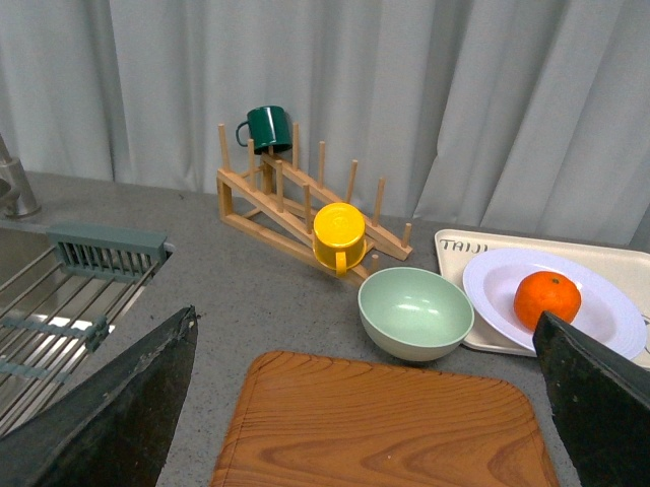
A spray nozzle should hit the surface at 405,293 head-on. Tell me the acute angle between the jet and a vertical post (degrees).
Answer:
58°.
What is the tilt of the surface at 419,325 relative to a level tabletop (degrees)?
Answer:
10°.
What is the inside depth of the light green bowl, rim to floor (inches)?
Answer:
1.9 inches.
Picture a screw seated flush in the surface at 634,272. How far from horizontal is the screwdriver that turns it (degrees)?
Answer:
89°.
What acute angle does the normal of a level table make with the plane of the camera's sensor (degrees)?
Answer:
33°.
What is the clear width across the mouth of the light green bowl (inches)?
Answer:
5.1 inches.
